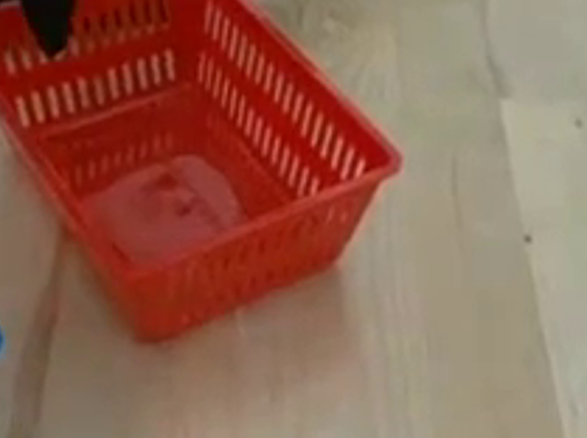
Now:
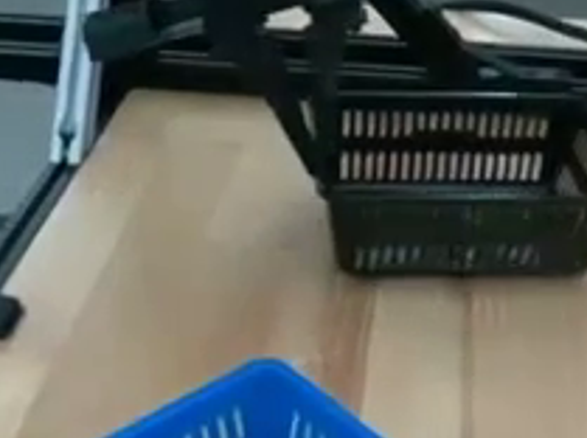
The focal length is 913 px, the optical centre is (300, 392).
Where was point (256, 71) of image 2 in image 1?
out of view
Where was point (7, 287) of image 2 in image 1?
out of view
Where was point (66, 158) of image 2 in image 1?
out of view
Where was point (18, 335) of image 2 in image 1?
out of view
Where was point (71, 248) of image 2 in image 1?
out of view
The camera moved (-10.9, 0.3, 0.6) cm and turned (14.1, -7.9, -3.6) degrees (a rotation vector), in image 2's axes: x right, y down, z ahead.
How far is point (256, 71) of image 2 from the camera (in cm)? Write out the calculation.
Same point in image 1: out of view, so can't triangulate
Estimated depth: about 41.2 cm
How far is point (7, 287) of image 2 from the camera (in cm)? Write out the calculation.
Same point in image 1: out of view, so can't triangulate
Estimated depth: about 44.9 cm
